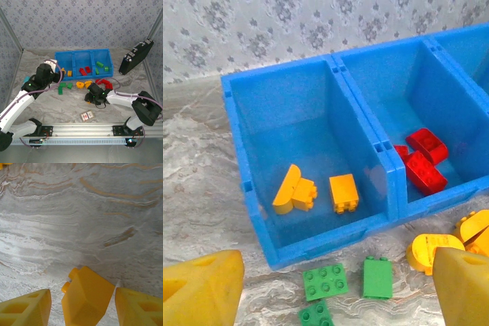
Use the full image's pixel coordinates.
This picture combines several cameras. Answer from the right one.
> Align with the bin at pixel (316, 248): left or right?
left
> What is the depth gap between the gripper fingertips and the bin at pixel (316, 248), along the approach direction only, in m?
0.156
